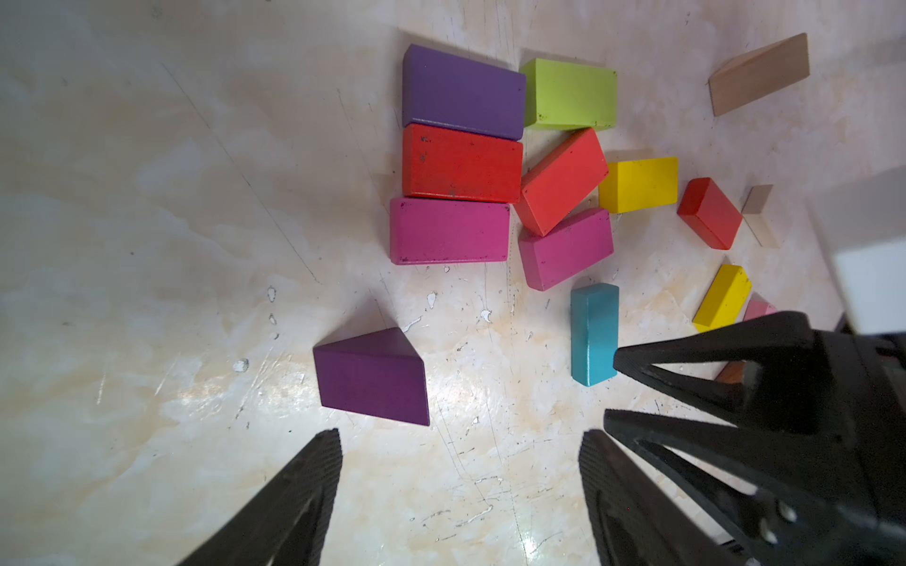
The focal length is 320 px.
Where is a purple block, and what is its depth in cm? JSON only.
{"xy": [464, 95], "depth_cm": 14.8}
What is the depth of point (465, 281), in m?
0.178
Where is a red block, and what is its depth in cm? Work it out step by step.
Position in the image: (571, 171)
Edges: (520, 219), (599, 145)
Apparent span = √((599 - 520)² + (219 - 145)²) = 108 px
Real span ≈ 6.3 cm
Depth = focal length · real span / apparent span = 320 · 6.3 / 108 = 18.7 cm
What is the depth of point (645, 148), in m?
0.225
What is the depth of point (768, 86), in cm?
23.6
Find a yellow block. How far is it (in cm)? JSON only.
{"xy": [640, 183], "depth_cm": 20.6}
